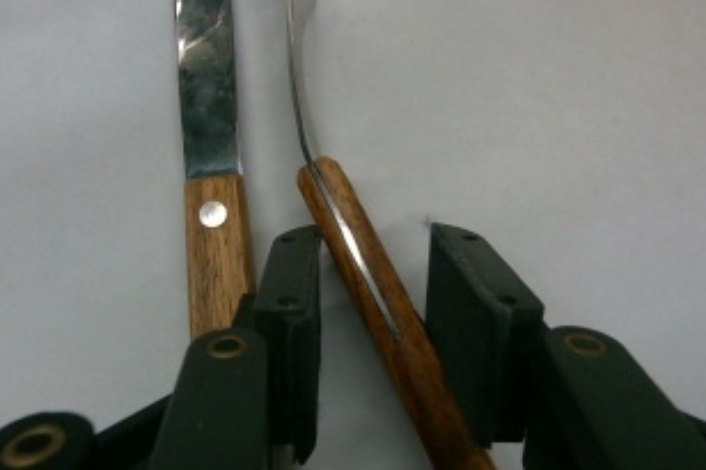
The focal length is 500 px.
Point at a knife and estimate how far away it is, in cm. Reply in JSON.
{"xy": [214, 198], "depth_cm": 11.0}
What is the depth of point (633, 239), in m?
0.116
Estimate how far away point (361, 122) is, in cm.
12.5
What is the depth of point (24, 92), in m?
0.127
